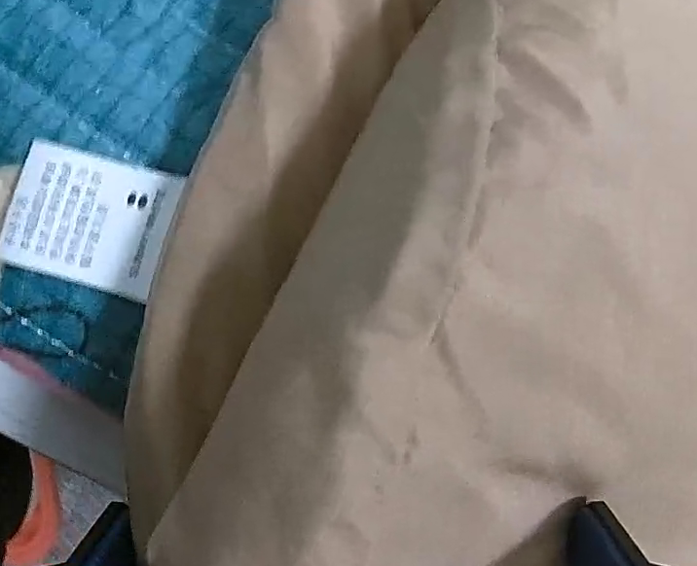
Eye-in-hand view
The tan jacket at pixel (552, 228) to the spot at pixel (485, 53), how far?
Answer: 1.4 inches
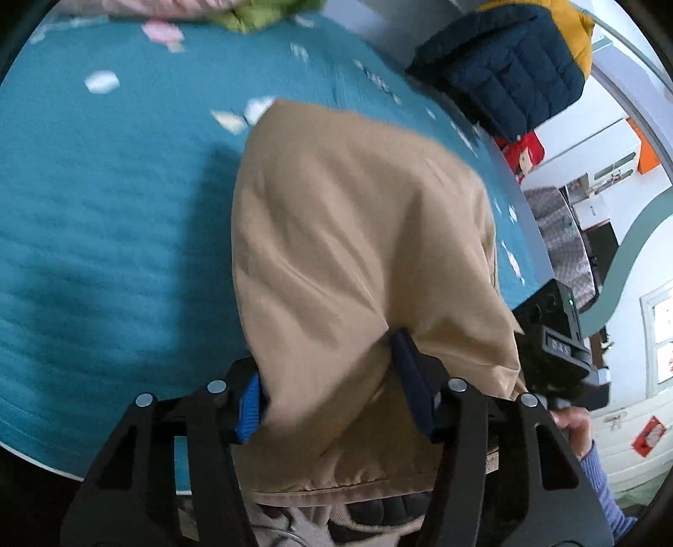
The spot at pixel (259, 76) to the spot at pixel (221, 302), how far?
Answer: 12.5 inches
